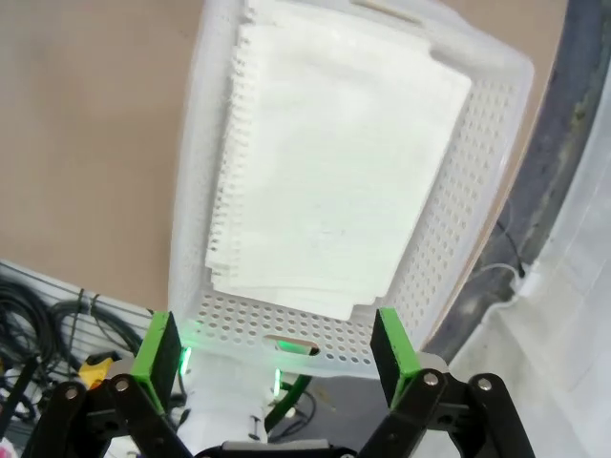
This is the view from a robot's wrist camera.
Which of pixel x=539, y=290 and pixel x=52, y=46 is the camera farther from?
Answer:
That's pixel x=539, y=290.
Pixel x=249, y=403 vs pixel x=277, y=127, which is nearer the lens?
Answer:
pixel x=277, y=127
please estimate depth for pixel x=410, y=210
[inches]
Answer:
About 12.0 in from the camera.
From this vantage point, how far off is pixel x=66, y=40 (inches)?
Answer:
I'd estimate 8.7 in.
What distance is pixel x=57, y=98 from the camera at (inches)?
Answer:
Looks like 9.6 in.
